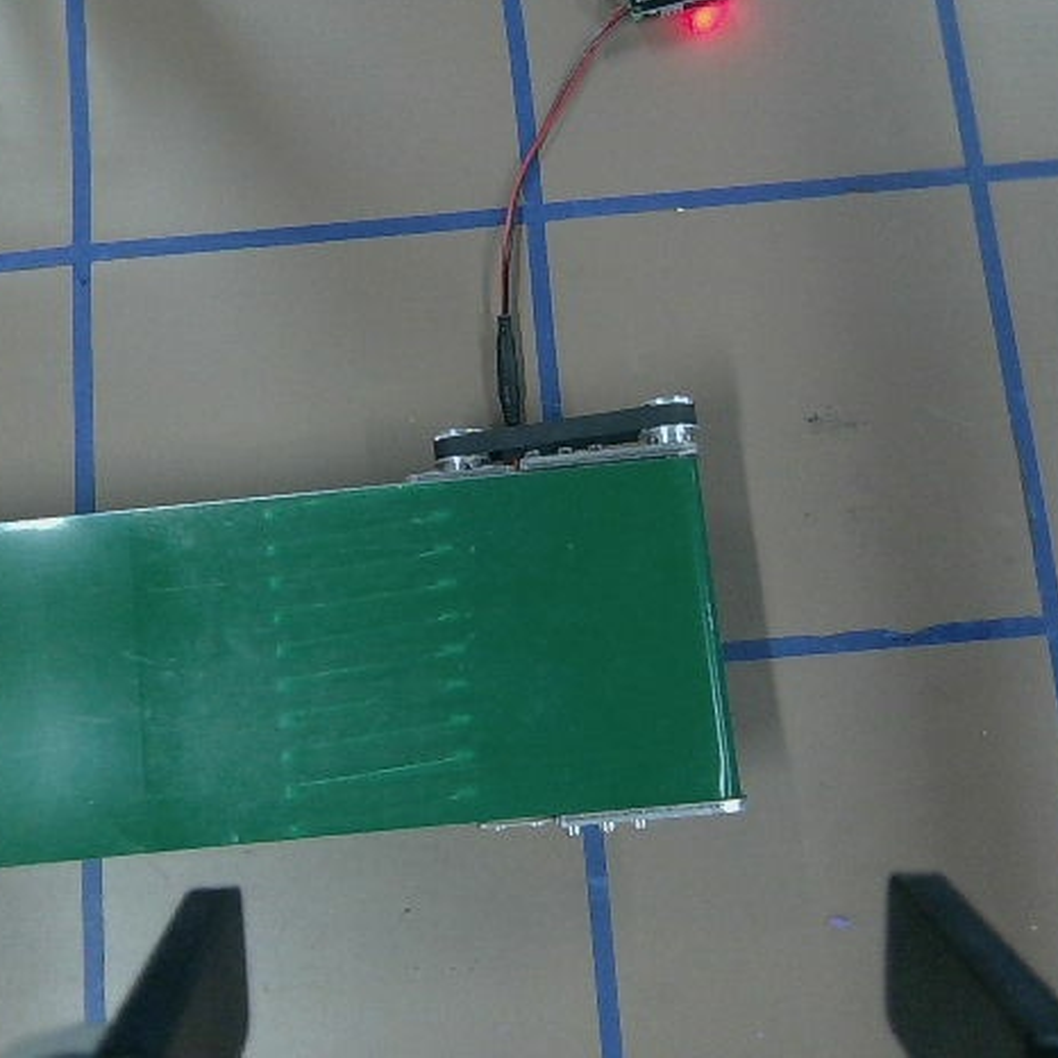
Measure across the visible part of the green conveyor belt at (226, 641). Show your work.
Actual size ≈ 14.2 cm
Endpoints: (214, 505), (244, 840)
Apparent size = √((244 − 214)² + (840 − 505)²) = 336 px
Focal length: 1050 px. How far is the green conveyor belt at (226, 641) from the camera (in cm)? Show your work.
Distance = focal length × actual size / apparent size = 1050 × 14.2 / 336 = 44.4 cm
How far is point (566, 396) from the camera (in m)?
0.532
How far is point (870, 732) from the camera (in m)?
0.508
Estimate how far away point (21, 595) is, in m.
0.451
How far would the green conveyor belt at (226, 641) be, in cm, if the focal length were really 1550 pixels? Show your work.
Distance = focal length × actual size / apparent size = 1550 × 14.2 / 336 = 65.5 cm
